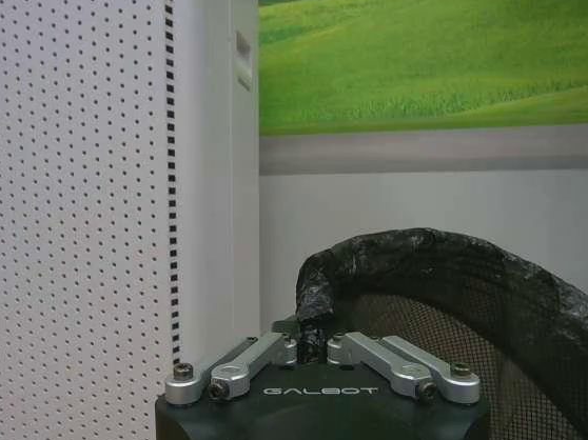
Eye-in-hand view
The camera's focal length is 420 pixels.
I'm trying to tell which is farther from the camera, the surface at (20, 295) or the surface at (266, 85). Use a full sentence.
Depth comparison of the surface at (20, 295) and the surface at (266, 85): the farther is the surface at (266, 85).
Check whether the distance from the camera to the surface at (49, 124) exceeds 0.8 metres. Reply YES or NO.
NO
How much distance separates the camera from the surface at (313, 92), in m? Use a full sentence.
The surface at (313, 92) is at a depth of 0.88 metres.
For my depth test, please say which of the surface at (581, 46) and the surface at (120, 95) is the farther object. Use a full sentence.
Comparing the surface at (120, 95) and the surface at (581, 46), the more distant object is the surface at (581, 46).
Is the surface at (138, 356) nearer than 0.24 metres to the camera or not? Reply YES or NO.
NO
